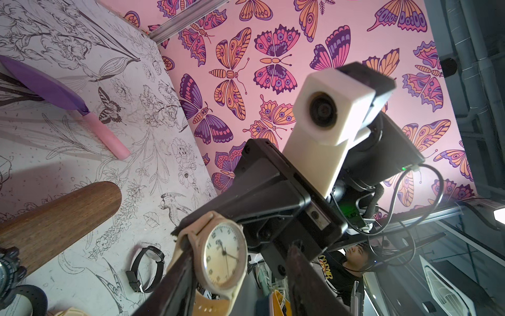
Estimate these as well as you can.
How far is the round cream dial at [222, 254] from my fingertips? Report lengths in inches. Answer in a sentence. The straight-line distance between the gripper tips and the round cream dial at [222, 254] is 0.5 in.
